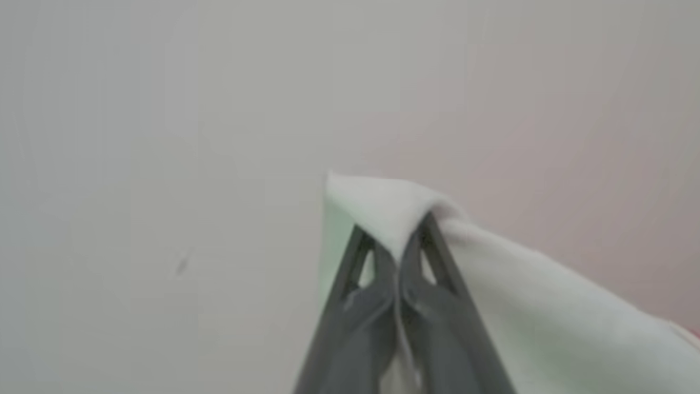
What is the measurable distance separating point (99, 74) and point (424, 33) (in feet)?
0.70

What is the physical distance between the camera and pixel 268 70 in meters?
0.34

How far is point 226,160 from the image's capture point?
352mm

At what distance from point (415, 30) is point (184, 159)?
175 millimetres

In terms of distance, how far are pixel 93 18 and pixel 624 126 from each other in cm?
39.7

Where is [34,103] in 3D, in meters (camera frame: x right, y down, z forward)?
(-0.201, -0.060, 0.340)

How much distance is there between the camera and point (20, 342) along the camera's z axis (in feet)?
1.16

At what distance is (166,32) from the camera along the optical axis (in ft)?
1.11

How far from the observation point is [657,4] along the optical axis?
366 mm

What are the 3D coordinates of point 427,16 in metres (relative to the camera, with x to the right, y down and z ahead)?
(0.053, -0.123, 0.340)

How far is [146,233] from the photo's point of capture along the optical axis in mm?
344

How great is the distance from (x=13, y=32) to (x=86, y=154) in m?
0.09

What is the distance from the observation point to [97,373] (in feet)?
1.20

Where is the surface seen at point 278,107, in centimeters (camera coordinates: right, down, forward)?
(-4.7, -5.9, 34.5)

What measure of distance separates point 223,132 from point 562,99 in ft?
0.84

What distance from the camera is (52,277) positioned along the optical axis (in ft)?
1.13

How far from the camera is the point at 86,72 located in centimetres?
34.0

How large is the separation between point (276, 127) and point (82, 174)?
0.12 meters
